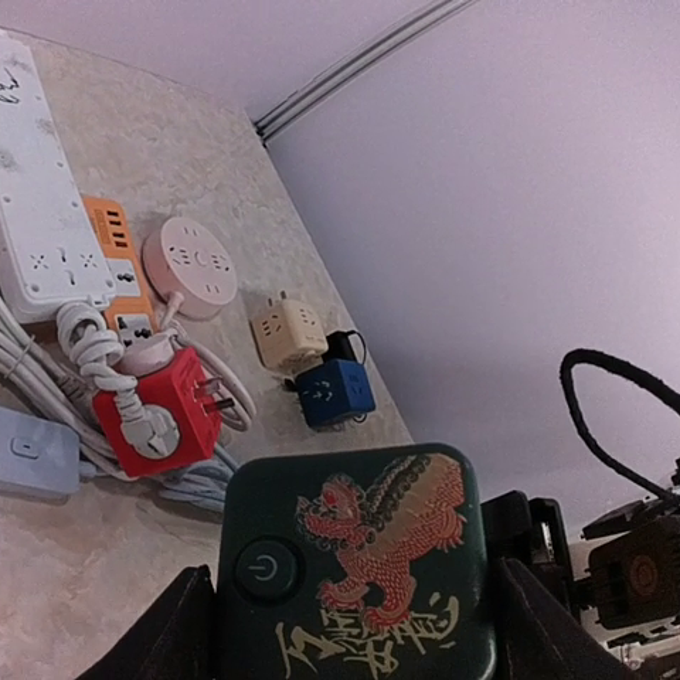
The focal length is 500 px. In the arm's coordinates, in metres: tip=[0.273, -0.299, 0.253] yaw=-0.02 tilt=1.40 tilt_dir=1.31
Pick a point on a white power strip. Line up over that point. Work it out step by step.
White power strip: pixel (40, 237)
Spot straight below the gripper: (349, 588)
Offset right in the image ≈ -0.088 m
Offset up in the image ≈ 0.223 m
Image right, in the arm's axes = (cos(yaw), sin(yaw)) = (cos(-0.02), sin(-0.02)) = (1.000, -0.020)
Image up, in the arm's axes = (-sin(yaw), cos(yaw)) = (0.020, 1.000)
Move = offset right · image right + offset up · image up = -0.088 · (1.000, -0.020) + 0.223 · (0.020, 1.000) = (-0.084, 0.225) m
Target = tip + move = (0.273, -0.299) + (-0.084, 0.225) = (0.189, -0.074) m
Distance to move = √((-0.084)² + 0.225²) = 0.240 m
Lined up before moving (within 0.02 m)? 0.240 ≥ 0.02, so no
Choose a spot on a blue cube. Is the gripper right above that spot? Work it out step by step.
Blue cube: pixel (333, 390)
Spot straight below the gripper: (349, 588)
Offset right in the image ≈ 0.231 m (measured in the arm's xy plane; from this camera angle, the point appears left of the landing spot)
Offset up in the image ≈ 0.320 m
Image right, in the arm's axes = (cos(yaw), sin(yaw)) = (cos(-0.02), sin(-0.02)) = (1.000, -0.020)
Image up, in the arm's axes = (-sin(yaw), cos(yaw)) = (0.020, 1.000)
Move = offset right · image right + offset up · image up = 0.231 · (1.000, -0.020) + 0.320 · (0.020, 1.000) = (0.237, 0.315) m
Target = tip + move = (0.273, -0.299) + (0.237, 0.315) = (0.510, 0.016) m
Distance to move = √(0.237² + 0.315²) = 0.394 m
Lined up (within 0.02 m)? 0.394 ≥ 0.02, so no
